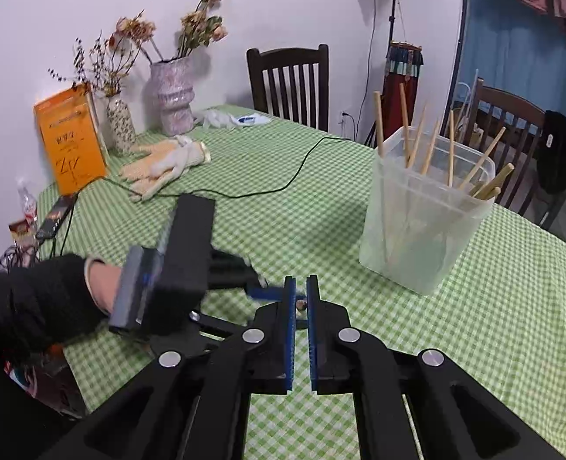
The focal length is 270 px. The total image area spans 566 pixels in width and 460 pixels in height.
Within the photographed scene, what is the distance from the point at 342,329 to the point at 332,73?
5.334 ft

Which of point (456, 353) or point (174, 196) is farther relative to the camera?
point (174, 196)

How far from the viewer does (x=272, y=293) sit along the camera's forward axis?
0.840 feet

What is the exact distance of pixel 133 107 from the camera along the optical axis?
2.364 ft

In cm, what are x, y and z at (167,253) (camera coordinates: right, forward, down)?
(-6.7, 14.4, 1.4)

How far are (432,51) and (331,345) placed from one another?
191.5 centimetres

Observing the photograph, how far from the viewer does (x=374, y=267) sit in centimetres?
37.2

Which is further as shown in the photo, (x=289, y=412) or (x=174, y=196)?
(x=174, y=196)

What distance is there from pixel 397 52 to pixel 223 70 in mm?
1079

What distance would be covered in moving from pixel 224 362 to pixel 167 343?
14.0 cm

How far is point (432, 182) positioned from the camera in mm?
237

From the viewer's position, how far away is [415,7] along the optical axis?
1095 millimetres

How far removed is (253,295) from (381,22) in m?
1.827

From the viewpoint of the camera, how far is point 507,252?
37.8 centimetres

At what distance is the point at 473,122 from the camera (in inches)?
31.30

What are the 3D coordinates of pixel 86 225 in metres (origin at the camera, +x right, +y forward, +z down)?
(-0.421, 0.462, -0.002)

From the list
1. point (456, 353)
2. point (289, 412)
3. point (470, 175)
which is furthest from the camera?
point (470, 175)

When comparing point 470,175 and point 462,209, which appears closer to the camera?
point 462,209

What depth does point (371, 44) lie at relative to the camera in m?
1.394

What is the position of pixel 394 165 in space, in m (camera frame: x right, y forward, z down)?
(0.116, 0.259, -0.067)

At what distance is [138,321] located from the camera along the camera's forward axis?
0.549 feet

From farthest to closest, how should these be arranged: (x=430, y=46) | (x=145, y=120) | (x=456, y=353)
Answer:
(x=430, y=46) → (x=145, y=120) → (x=456, y=353)

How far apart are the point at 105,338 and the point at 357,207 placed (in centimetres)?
47.2
